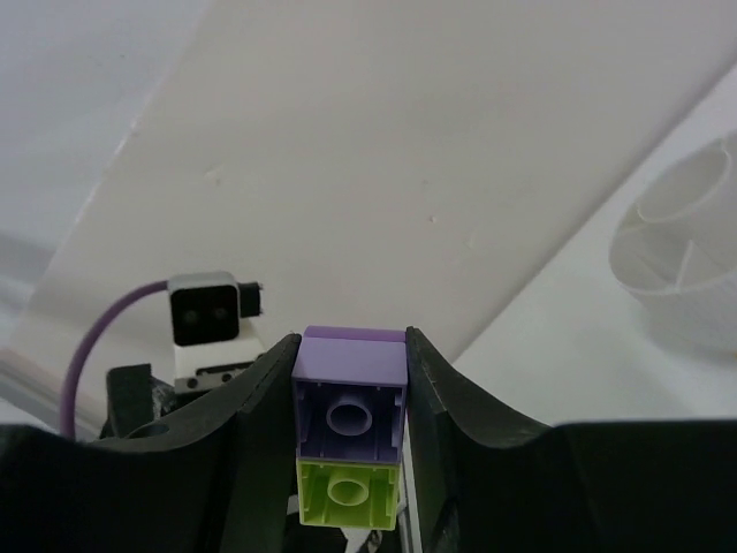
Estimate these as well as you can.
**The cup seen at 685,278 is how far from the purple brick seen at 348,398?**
26.6 cm.

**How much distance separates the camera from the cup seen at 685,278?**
29.0 cm.

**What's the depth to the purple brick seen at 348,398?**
12.9 cm.

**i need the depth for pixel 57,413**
62.8 cm.

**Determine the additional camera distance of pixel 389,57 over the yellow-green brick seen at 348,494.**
41.4 cm.

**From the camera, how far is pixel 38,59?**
55.4 cm.

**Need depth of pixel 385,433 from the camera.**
13.9 cm.

